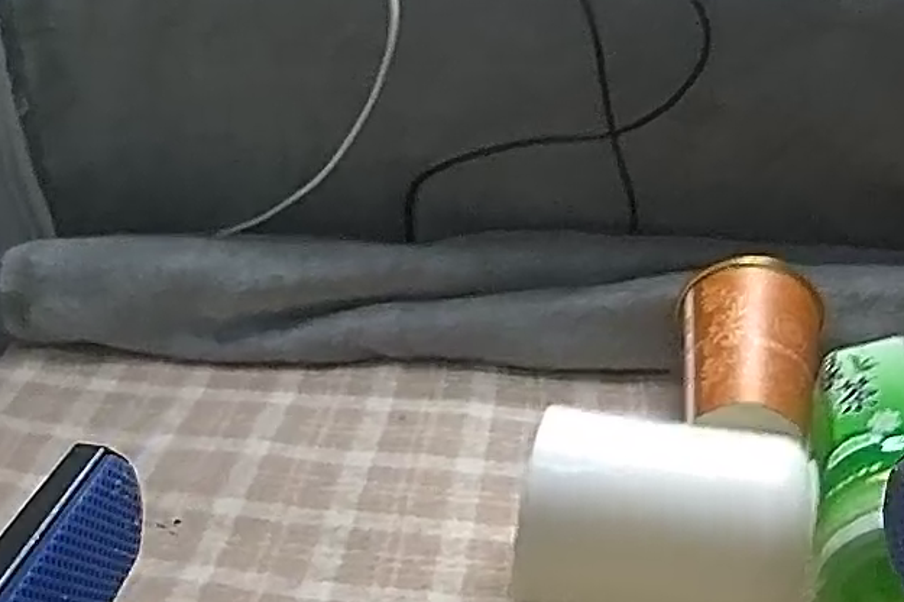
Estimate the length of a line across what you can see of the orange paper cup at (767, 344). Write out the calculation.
True size ≈ 6.2 cm
Endpoints: (683, 332), (820, 353)
Apparent size = √((820 - 683)² + (353 - 332)²) = 139 px
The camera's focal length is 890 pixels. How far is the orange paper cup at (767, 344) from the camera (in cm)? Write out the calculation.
Depth = focal length × true size / apparent size = 890 × 6.2 / 139 = 39.7 cm
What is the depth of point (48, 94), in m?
0.456
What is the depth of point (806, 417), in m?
0.346
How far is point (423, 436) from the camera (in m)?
0.395
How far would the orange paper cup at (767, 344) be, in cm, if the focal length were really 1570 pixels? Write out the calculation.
Depth = focal length × true size / apparent size = 1570 × 6.2 / 139 = 70.0 cm
